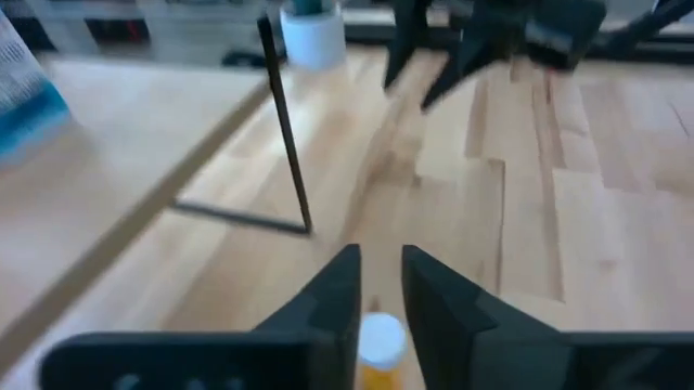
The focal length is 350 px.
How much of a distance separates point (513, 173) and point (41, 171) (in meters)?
0.355

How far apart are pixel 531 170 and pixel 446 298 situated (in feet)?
1.066

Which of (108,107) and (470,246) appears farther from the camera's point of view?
(470,246)

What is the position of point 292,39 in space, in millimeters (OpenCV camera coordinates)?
(-90, -246, 542)

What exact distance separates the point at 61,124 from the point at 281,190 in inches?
7.67

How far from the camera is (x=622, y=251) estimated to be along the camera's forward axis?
0.270 metres

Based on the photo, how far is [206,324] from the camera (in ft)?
0.826

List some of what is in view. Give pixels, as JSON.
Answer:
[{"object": "orange bottle", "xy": [378, 346]}]

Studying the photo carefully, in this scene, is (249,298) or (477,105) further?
(477,105)

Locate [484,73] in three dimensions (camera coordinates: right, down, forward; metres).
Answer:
(0.194, -0.181, 0.505)

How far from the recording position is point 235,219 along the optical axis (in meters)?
0.327

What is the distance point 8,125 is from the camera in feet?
0.505

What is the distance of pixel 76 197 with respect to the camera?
139 millimetres

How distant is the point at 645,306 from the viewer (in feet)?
0.778

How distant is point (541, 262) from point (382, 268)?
123 mm

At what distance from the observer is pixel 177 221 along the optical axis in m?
0.331

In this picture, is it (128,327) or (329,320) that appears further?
(128,327)

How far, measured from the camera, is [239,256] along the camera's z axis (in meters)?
0.295
